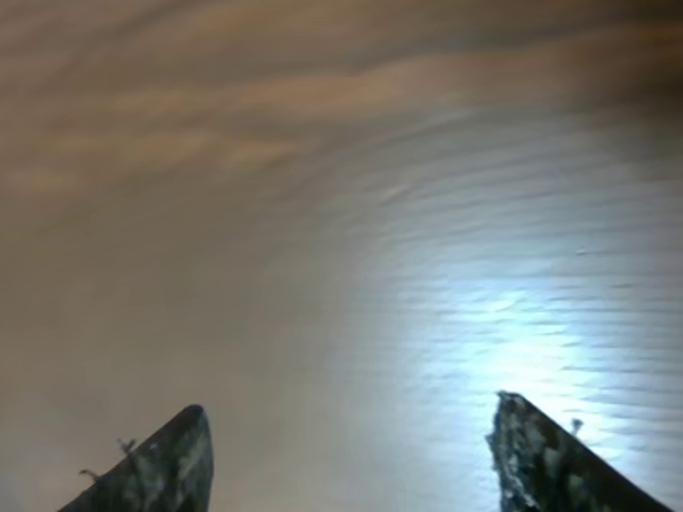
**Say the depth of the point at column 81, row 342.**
Approximately 27.0 centimetres

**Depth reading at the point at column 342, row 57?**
Approximately 15.4 centimetres

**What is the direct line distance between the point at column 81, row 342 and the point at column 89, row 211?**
Approximately 8.0 centimetres

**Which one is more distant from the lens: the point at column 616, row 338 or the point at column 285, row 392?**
The point at column 285, row 392

